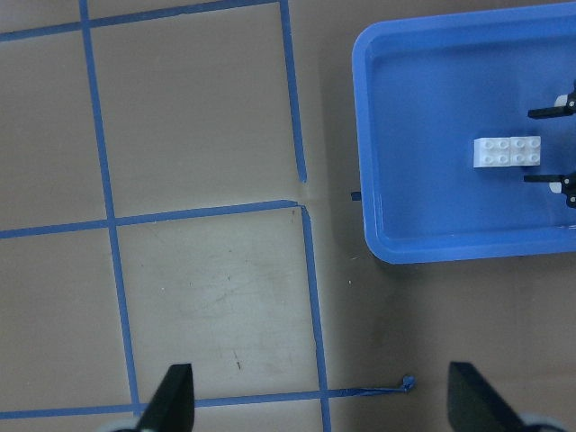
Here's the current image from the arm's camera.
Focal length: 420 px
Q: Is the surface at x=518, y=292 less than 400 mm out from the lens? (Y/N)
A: N.
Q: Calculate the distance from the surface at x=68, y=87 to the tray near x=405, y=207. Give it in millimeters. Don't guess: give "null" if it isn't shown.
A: 433
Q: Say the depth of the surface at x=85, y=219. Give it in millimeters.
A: 521
